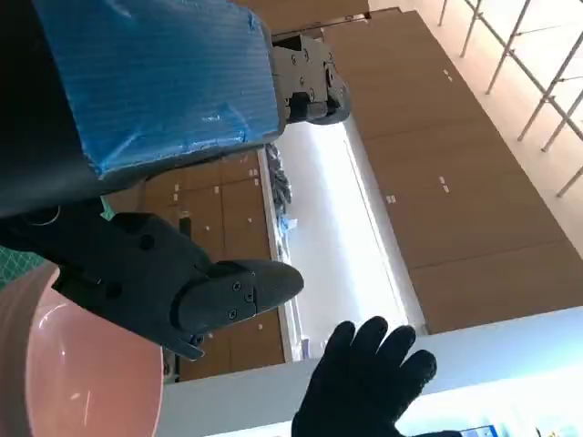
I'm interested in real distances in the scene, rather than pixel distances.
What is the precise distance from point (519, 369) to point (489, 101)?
8.669ft

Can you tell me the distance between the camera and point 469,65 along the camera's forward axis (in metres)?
3.156

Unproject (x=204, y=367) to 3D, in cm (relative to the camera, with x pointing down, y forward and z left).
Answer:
(73.8, 179.0, 43.2)

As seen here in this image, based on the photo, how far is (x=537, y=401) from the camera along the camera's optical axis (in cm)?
102.0

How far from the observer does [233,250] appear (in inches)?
83.13

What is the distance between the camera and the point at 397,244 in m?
2.111

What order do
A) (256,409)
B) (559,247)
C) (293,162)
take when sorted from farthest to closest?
1. (293,162)
2. (559,247)
3. (256,409)

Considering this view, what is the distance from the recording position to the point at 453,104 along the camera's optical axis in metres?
2.544

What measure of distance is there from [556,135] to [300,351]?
2433 millimetres

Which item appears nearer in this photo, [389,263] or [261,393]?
[261,393]

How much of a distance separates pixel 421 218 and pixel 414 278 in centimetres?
39.0

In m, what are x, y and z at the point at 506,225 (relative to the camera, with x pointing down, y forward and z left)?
(0.026, 2.029, -1.239)

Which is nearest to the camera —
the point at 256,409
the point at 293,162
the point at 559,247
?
the point at 256,409

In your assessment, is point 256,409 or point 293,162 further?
point 293,162

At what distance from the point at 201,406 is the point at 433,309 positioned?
1.323 meters

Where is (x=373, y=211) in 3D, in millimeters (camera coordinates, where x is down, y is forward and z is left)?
(-60, 2313, -540)

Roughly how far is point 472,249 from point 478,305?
0.319m

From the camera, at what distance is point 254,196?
2317mm

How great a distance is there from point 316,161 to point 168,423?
2.063 m

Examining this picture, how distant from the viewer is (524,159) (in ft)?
8.609

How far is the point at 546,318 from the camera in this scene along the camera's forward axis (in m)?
0.984

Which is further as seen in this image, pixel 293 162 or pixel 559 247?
pixel 293 162

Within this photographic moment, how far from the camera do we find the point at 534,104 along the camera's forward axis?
2.821 metres
